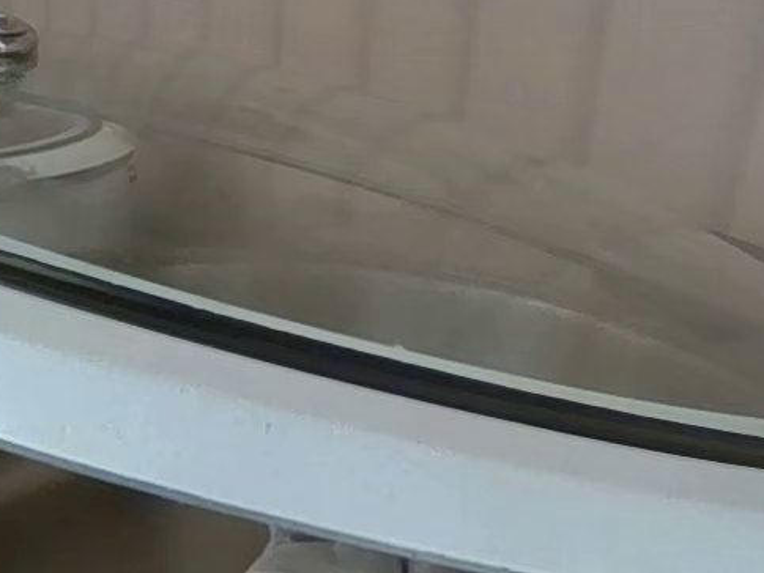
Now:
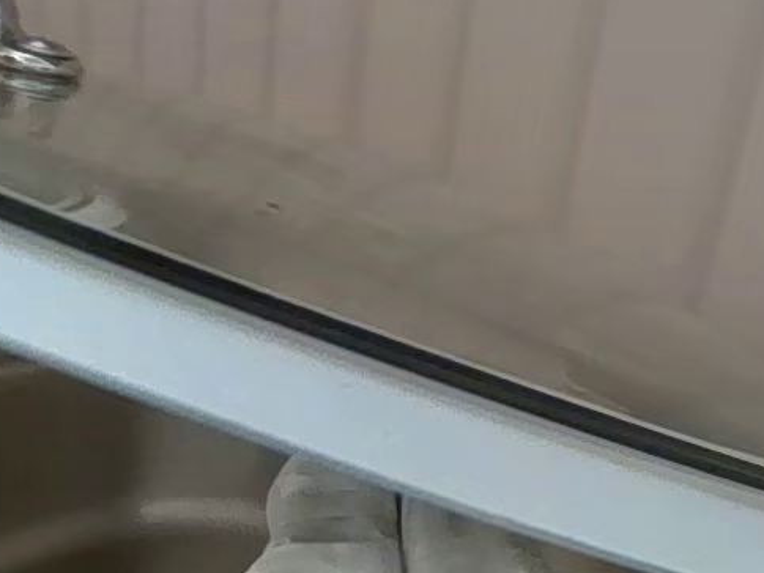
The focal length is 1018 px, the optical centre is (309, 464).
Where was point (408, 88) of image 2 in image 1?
out of view
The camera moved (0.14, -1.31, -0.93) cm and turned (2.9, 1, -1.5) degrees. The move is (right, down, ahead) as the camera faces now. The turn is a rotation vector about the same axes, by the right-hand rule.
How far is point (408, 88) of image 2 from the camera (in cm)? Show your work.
In image 1: out of view, so can't triangulate
Estimated depth ≈ 52.3 cm
